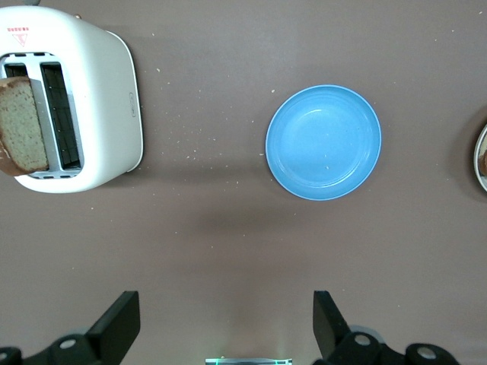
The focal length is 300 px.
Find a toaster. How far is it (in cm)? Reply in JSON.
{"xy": [77, 64], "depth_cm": 34.3}
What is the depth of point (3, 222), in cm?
57.0
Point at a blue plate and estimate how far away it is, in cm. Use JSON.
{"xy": [323, 138], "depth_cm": 51.9}
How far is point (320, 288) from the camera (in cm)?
60.8
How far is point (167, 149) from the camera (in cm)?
53.0
